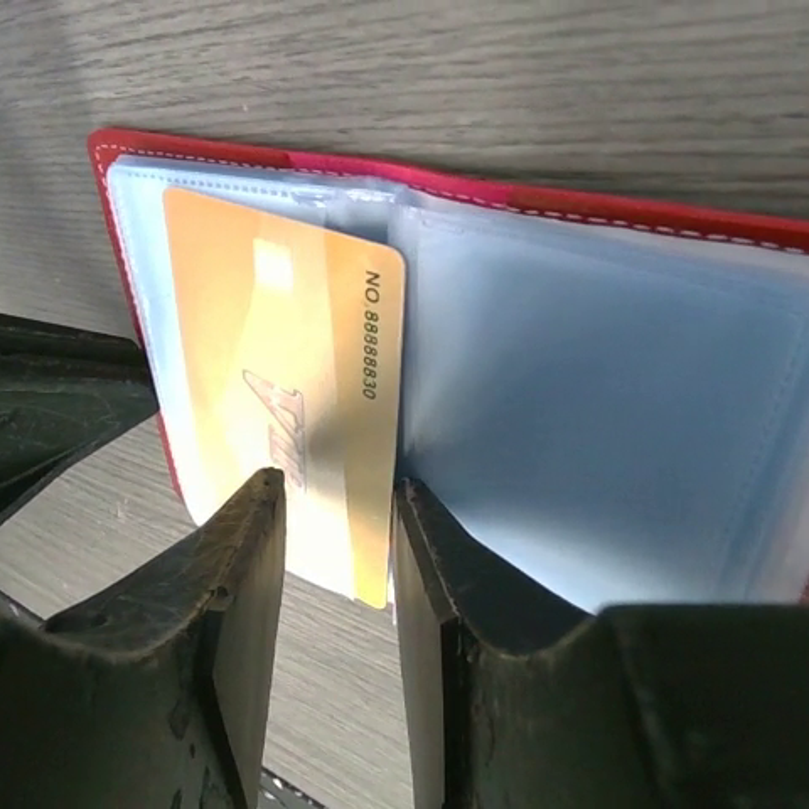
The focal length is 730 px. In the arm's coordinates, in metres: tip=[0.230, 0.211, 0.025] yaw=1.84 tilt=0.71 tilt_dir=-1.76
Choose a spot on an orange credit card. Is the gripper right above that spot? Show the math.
Orange credit card: at (290, 294)
Going straight down, the gripper lands at: (343, 483)
Offset right in the image ≈ -0.012 m
Offset up in the image ≈ 0.040 m
Image right, in the arm's axes = (cos(yaw), sin(yaw)) = (cos(1.84), sin(1.84)) = (-0.266, 0.964)
Image up, in the arm's axes = (-sin(yaw), cos(yaw)) = (-0.964, -0.266)
Move = offset right × image right + offset up × image up = -0.012 × (-0.266, 0.964) + 0.040 × (-0.964, -0.266) = (-0.035, -0.022) m
Goal = tip + move = (0.230, 0.211) + (-0.035, -0.022) = (0.195, 0.189) m
Length of the move = √((-0.035)² + (-0.022)²) = 0.041 m
Lined up (within 0.02 m)? 0.041 ≥ 0.02, so no
